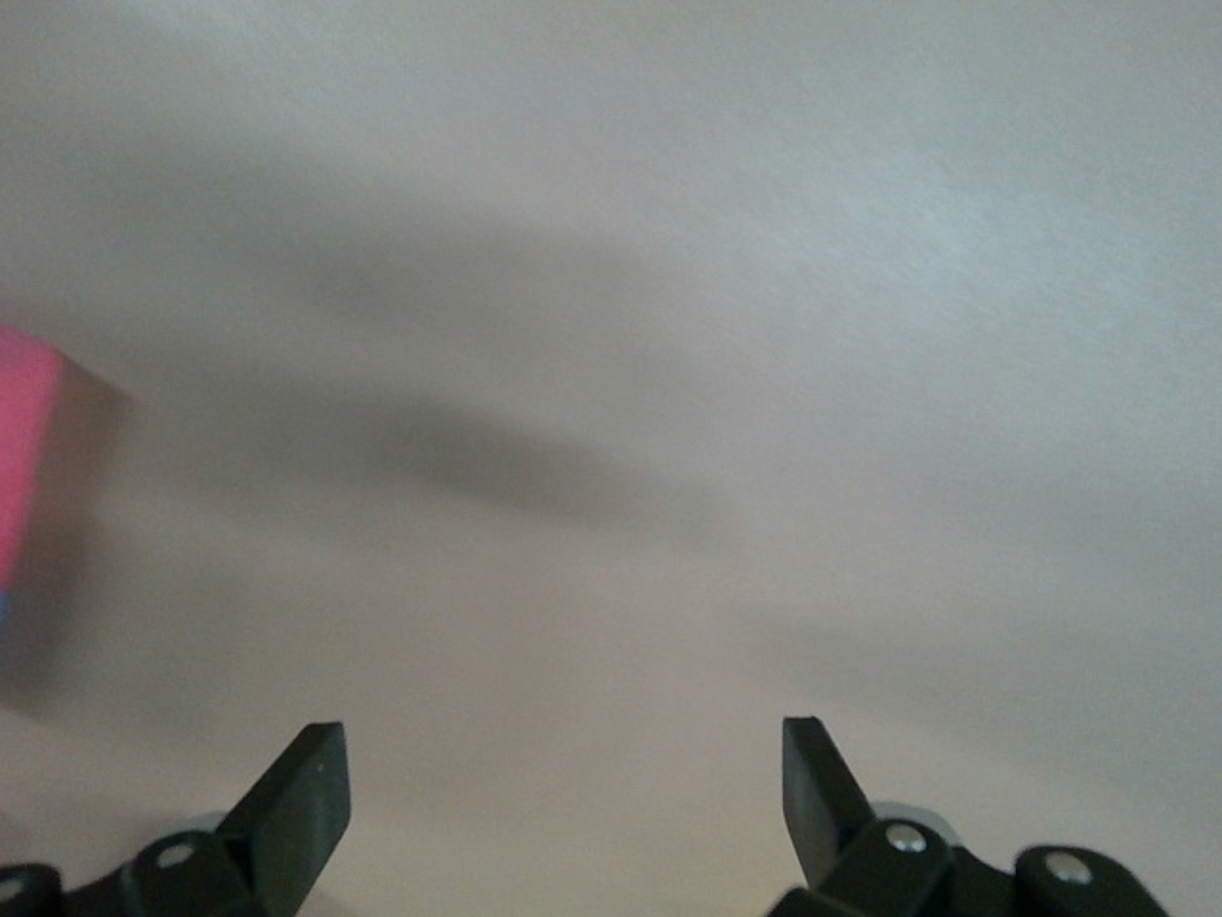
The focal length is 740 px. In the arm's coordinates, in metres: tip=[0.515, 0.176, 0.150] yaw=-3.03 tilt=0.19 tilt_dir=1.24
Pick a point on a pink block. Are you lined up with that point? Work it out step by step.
Pink block: pixel (27, 362)
Going straight down, the gripper lands at: (615, 500)
Offset right in the image ≈ -0.243 m
Offset up in the image ≈ 0.061 m
Image right, in the arm's axes = (cos(yaw), sin(yaw)) = (cos(-3.03), sin(-3.03)) = (-0.994, -0.111)
Image up, in the arm's axes = (-sin(yaw), cos(yaw)) = (0.111, -0.994)
Move = offset right × image right + offset up × image up = -0.243 × (-0.994, -0.111) + 0.061 × (0.111, -0.994) = (0.248, -0.034) m
Target = tip + move = (0.515, 0.176) + (0.248, -0.034) = (0.763, 0.142) m
Distance to move = √(0.248² + (-0.034)²) = 0.250 m
Lined up (within 0.02 m)? 0.250 ≥ 0.02, so no
